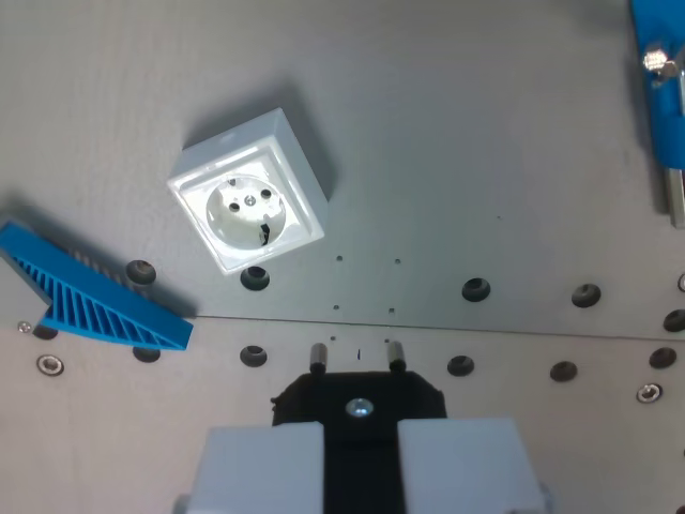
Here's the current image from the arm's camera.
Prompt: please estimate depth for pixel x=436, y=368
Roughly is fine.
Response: 0.45m

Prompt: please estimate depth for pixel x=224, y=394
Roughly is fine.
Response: 0.46m

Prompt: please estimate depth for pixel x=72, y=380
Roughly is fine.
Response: 0.45m

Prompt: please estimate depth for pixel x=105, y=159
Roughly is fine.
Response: 0.37m

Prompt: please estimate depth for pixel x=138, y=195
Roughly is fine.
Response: 0.38m

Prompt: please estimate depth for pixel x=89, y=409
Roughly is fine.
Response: 0.46m

